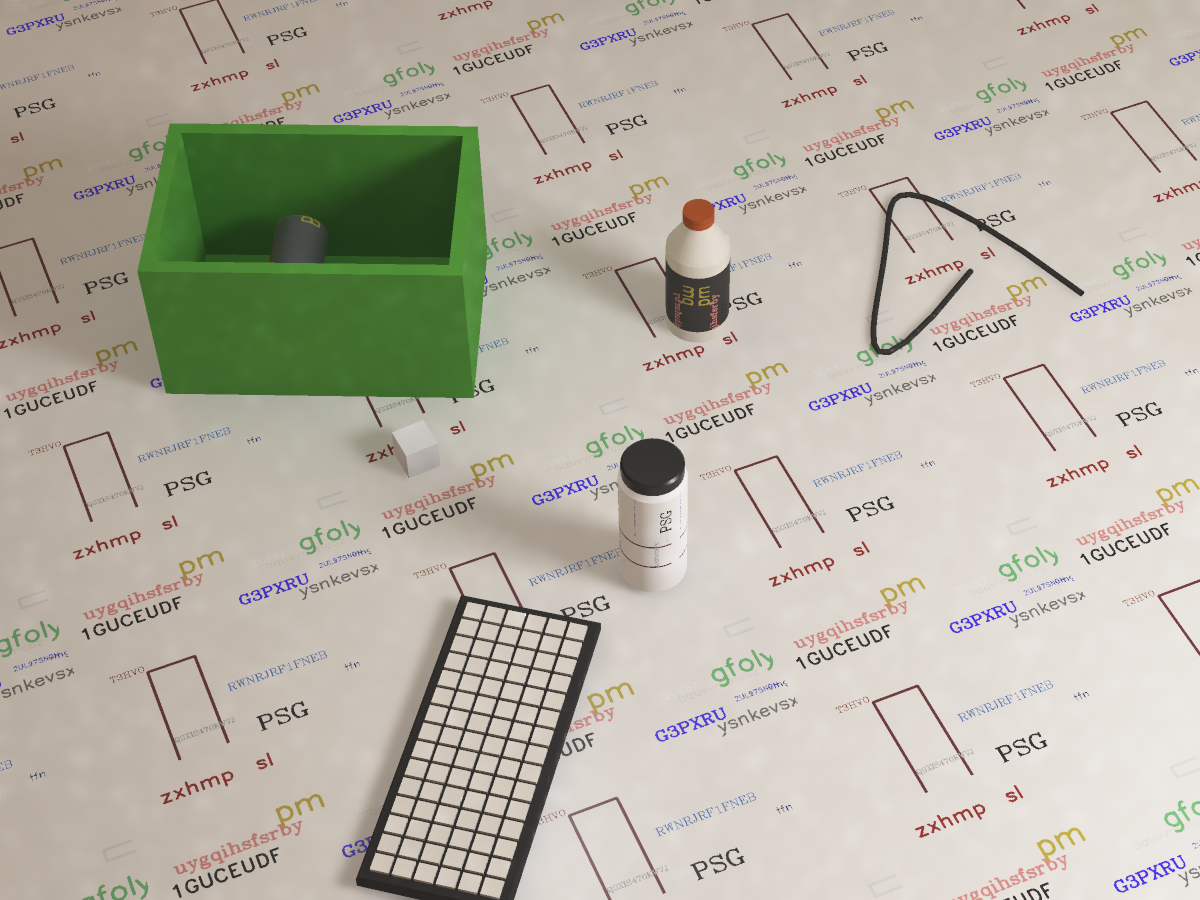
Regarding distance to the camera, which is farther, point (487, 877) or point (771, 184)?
point (771, 184)

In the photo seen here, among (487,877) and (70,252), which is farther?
(70,252)

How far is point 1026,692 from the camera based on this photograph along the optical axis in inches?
85.53

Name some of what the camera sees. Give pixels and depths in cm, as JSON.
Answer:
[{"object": "bottle", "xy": [697, 275], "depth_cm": 237.4}]

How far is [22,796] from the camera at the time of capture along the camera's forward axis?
2.13 meters

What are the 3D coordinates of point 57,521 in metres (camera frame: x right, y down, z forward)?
(-0.505, 0.067, 2.319)

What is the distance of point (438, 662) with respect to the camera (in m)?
2.19

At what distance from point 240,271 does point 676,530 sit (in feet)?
1.55

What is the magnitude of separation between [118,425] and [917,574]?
2.544 ft

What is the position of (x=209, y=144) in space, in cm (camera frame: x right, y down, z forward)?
(-37.9, -29.7, 241.8)

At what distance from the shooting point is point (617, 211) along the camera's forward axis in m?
2.57

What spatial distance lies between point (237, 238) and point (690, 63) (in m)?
0.55

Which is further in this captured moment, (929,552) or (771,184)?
(771,184)

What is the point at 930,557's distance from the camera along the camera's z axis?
2270 mm

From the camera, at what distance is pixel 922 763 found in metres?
2.13

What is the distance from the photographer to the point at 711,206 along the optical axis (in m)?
2.35

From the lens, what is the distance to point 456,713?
2.15m

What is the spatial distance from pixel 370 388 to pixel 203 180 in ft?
0.90
